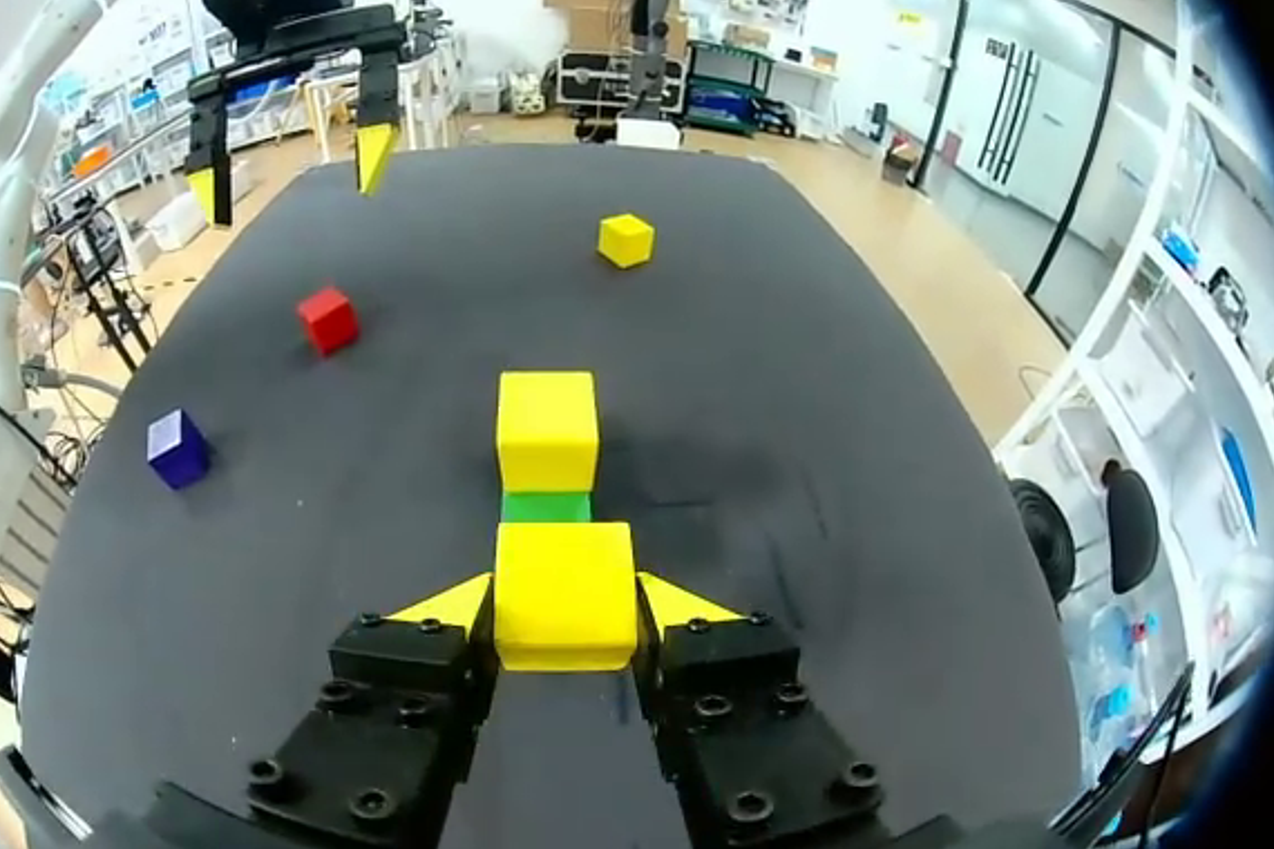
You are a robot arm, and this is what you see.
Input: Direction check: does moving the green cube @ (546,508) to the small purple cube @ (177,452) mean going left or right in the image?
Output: left
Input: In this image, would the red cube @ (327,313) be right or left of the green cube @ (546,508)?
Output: left
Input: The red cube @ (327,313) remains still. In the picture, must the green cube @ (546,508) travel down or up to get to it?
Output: up
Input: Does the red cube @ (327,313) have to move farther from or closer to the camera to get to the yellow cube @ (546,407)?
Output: closer
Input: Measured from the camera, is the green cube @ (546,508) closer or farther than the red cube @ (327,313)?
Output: closer
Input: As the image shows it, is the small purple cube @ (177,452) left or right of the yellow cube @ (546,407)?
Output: left
